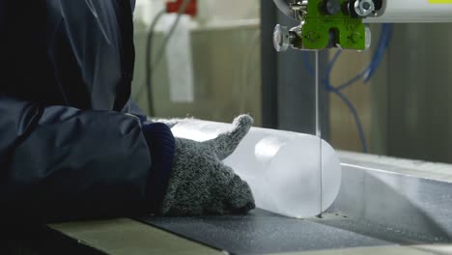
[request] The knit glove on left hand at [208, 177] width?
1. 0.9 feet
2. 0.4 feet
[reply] 2. 0.4 feet
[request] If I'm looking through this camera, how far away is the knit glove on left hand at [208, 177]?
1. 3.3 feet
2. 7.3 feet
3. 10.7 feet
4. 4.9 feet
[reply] 4. 4.9 feet
